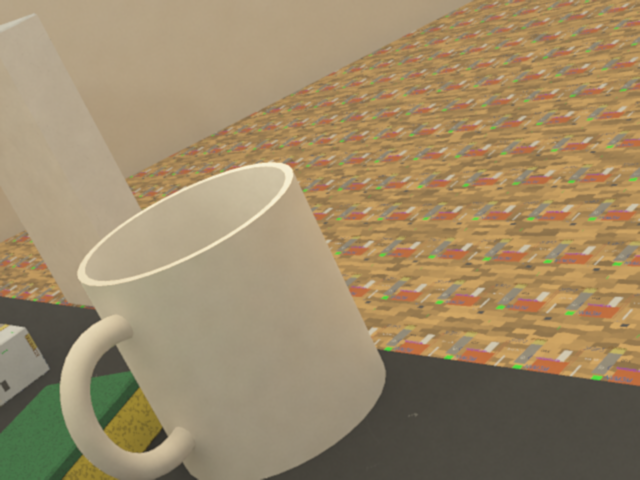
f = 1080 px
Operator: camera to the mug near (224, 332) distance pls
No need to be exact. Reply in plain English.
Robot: The photo places the mug near (224, 332) at a depth of 37 centimetres.
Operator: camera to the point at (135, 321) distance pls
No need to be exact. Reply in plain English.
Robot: The photo places the point at (135, 321) at a depth of 37 centimetres.
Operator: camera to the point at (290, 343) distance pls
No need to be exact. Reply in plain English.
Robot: The photo places the point at (290, 343) at a depth of 38 centimetres.
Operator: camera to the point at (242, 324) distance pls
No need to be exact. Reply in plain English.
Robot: The photo places the point at (242, 324) at a depth of 37 centimetres.
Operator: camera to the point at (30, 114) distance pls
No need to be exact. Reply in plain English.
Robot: The photo places the point at (30, 114) at a depth of 244 centimetres.
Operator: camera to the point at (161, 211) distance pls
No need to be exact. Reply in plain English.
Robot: The photo places the point at (161, 211) at a depth of 44 centimetres.
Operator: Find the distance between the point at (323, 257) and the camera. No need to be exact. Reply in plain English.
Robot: The camera is separated from the point at (323, 257) by 40 centimetres.
